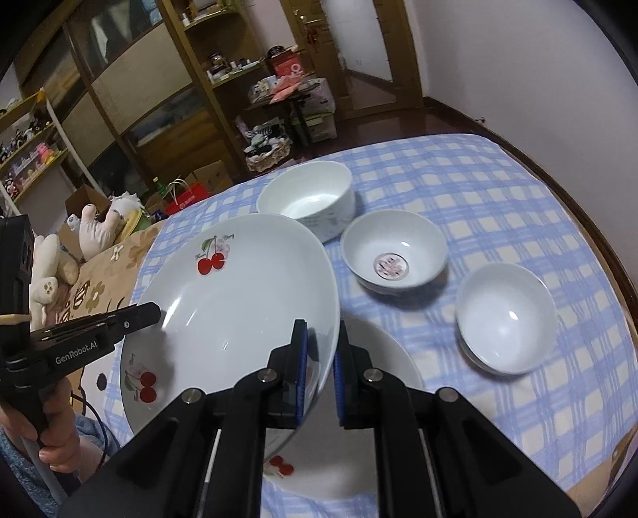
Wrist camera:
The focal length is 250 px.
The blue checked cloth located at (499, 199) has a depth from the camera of 12 in.
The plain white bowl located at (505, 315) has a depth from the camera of 8 in.
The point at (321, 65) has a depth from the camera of 56 in.
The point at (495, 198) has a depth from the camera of 12 in.
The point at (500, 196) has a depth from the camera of 12 in.
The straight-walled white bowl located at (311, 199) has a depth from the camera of 17 in.
